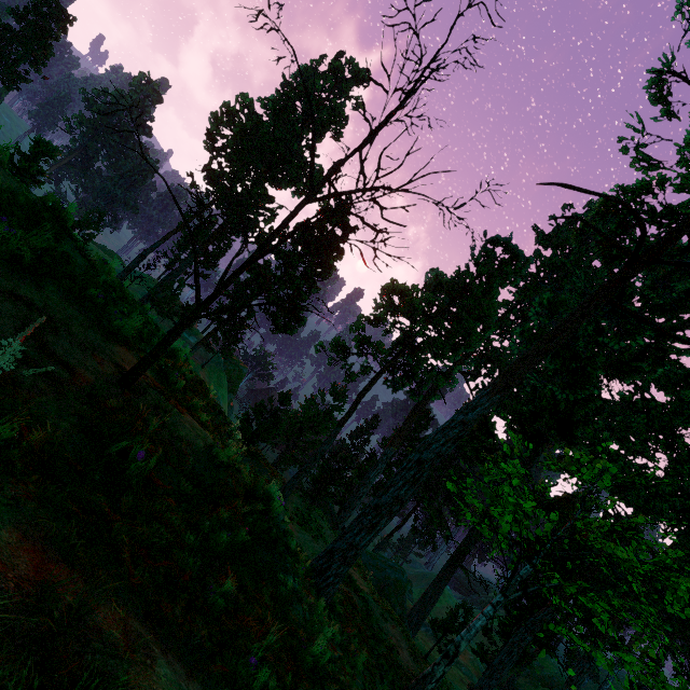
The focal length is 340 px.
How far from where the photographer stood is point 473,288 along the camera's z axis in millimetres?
23750

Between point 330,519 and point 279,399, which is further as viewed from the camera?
point 330,519

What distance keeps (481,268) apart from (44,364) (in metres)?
23.8

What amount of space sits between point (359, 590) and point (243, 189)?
1633 inches

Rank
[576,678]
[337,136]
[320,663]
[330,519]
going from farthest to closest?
[337,136] > [330,519] > [576,678] > [320,663]

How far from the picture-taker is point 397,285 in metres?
21.5

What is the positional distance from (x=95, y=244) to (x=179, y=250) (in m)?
18.0

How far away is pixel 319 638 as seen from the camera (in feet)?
16.2

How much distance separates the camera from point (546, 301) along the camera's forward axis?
16109 mm

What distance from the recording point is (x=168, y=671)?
2.20 meters

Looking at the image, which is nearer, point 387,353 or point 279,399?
point 279,399

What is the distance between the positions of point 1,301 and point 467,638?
644 inches

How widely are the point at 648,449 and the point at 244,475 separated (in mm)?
25142

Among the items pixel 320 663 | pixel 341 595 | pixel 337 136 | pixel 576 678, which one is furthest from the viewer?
pixel 337 136

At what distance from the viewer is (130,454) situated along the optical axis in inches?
135

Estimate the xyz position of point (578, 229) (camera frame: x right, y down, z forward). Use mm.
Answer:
(13563, -6734, 20047)

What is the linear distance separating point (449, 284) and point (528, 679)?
71.6m

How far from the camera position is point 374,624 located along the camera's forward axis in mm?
14961

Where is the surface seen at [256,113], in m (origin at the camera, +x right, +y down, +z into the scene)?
(-10.79, -28.05, 41.84)

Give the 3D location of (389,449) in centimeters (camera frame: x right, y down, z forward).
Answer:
(557, 1296, 4297)

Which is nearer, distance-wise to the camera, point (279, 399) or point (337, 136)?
point (279, 399)

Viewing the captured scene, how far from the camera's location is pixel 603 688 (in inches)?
2287

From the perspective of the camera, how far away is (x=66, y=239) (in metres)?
5.88
